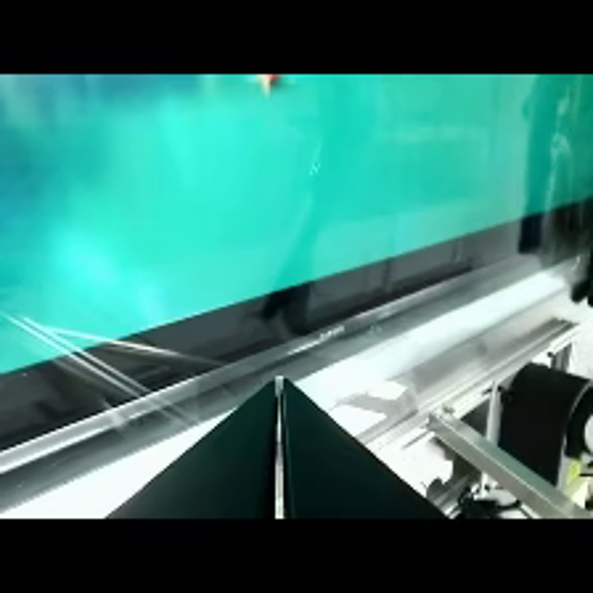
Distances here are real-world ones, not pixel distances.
- measured distance the point at (221, 258) to the point at (353, 194): 0.135 m.
- depth at the point at (83, 154): 0.324 m.
- the point at (22, 234) camera distance: 0.313 m.
- straight-line distance the point at (469, 292) to the point at (128, 393): 0.409 m.
- the point at (128, 393) depth estimate: 0.384 m.
- depth of the point at (469, 292): 0.663 m.
- farther one between the point at (369, 329) and the point at (221, 258): The point at (369, 329).
